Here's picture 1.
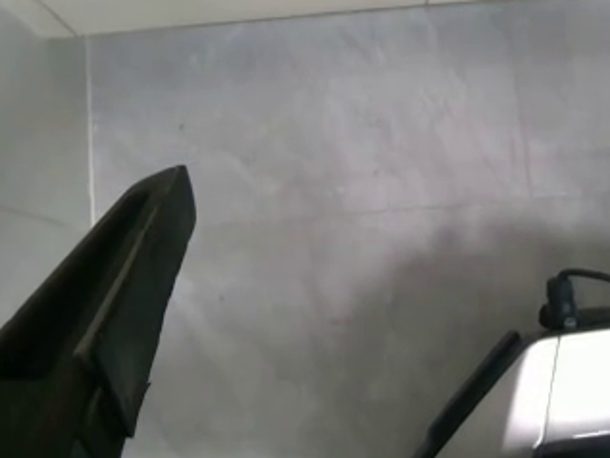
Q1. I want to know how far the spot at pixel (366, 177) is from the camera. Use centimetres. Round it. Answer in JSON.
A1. {"result_cm": 79}

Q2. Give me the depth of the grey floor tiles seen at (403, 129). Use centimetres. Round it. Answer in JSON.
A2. {"result_cm": 79}

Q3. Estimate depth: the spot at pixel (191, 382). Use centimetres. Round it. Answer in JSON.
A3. {"result_cm": 79}

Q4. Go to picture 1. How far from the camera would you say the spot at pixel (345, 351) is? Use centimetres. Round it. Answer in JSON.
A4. {"result_cm": 77}

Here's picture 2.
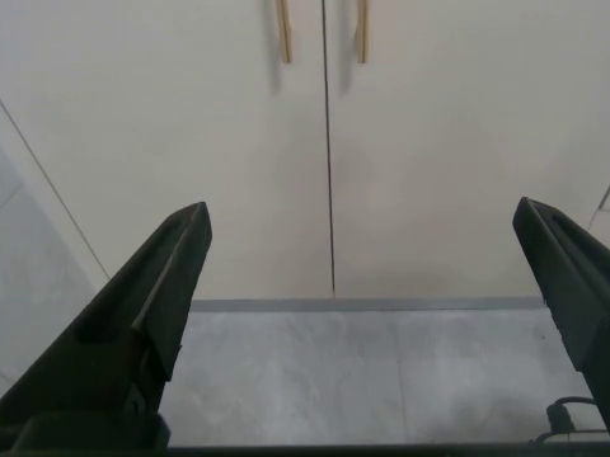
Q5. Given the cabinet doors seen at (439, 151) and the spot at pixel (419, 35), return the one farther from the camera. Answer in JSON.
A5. {"result": "cabinet doors seen at (439, 151)"}

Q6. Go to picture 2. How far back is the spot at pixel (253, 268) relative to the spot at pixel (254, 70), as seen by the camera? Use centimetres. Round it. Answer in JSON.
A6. {"result_cm": 23}

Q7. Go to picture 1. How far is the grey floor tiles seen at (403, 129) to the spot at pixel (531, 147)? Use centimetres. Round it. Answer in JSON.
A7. {"result_cm": 17}

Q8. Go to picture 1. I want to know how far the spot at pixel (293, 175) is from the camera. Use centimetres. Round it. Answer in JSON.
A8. {"result_cm": 80}

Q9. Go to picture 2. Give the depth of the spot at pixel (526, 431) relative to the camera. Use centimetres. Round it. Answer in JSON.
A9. {"result_cm": 65}

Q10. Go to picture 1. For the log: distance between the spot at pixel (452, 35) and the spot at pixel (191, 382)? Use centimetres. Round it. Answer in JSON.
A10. {"result_cm": 55}

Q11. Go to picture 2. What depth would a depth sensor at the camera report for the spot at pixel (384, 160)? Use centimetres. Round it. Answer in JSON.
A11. {"result_cm": 54}

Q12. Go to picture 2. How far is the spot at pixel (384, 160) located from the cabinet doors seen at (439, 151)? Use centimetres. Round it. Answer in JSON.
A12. {"result_cm": 7}

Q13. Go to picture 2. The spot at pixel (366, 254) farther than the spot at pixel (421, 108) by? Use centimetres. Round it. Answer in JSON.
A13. {"result_cm": 18}

